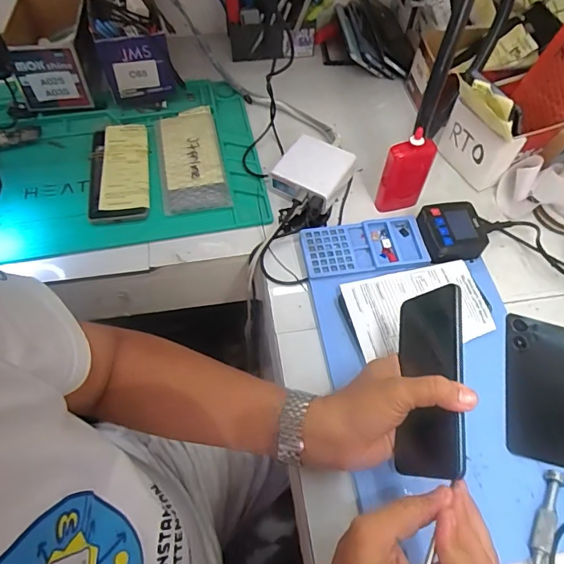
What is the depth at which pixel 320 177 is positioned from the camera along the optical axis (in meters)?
0.608

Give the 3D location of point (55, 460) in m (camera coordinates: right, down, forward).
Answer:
(-0.152, 0.120, 0.303)

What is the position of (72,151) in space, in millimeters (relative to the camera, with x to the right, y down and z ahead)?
(-306, -191, 664)

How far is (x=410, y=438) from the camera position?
395 millimetres

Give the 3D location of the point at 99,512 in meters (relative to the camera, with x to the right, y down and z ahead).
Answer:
(-0.140, 0.177, 0.348)

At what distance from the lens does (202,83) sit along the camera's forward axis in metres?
0.724

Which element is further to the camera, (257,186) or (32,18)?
(32,18)

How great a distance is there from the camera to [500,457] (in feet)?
1.458

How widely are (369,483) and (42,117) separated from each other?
26.40 inches

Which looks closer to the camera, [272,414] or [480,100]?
[272,414]

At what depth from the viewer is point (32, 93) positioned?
0.661 m

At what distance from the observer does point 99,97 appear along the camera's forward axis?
68.8cm

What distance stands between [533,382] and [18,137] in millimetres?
752

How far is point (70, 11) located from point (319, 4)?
41.1 centimetres

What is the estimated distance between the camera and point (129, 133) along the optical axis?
2.134 ft

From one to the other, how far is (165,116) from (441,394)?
0.573 metres

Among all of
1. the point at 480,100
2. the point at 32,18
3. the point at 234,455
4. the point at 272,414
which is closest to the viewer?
the point at 272,414

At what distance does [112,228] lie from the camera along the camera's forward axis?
584mm

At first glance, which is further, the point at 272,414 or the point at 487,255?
the point at 487,255

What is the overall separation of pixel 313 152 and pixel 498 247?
0.882ft

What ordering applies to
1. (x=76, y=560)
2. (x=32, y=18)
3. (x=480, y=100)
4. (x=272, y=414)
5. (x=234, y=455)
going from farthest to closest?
(x=32, y=18) → (x=234, y=455) → (x=480, y=100) → (x=272, y=414) → (x=76, y=560)

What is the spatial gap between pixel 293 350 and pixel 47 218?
36.9 centimetres

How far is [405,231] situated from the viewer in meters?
0.574
